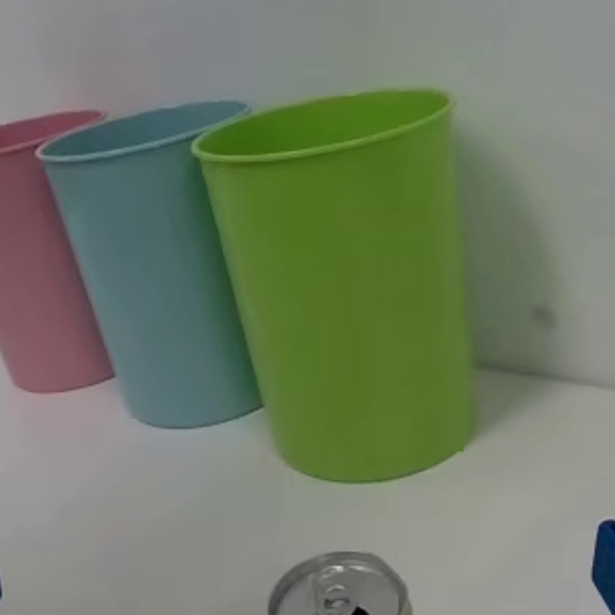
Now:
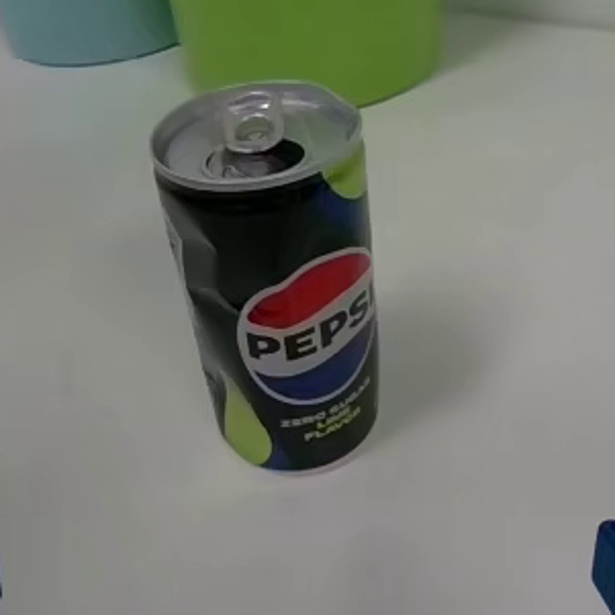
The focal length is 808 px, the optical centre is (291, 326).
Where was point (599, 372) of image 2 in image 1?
out of view
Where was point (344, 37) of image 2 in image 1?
[397, 424]
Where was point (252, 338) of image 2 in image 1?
out of view
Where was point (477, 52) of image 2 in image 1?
[508, 413]
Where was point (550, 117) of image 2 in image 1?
[570, 482]
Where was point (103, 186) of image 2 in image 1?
[211, 554]
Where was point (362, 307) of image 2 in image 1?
out of view
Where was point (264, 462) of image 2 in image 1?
out of view
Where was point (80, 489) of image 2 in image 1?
out of view
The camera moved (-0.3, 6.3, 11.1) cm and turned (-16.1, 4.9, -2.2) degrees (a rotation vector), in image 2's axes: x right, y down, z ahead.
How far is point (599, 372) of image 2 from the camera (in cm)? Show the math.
In image 1: out of view, so can't triangulate
Estimated depth ~ 26.2 cm
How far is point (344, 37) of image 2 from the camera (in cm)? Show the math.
In image 1: (397, 424)
Lens distortion: small
Corrected for the turn = (397, 424) rotated by (16.1, -4.9, 2.2) degrees = (328, 198)
Parallax in y = 198 - 37 = 161 px
Pixels from centre = 198 - 326 = -128 px
Depth = (focal length * move down - pixels from centre * move ahead) / parallax = (808 * 6.3 - (-128) * 11.1) / 161 = (5090.4 - (-1420.8)) / 161 = 6511.2 / 161 = 40.4 cm
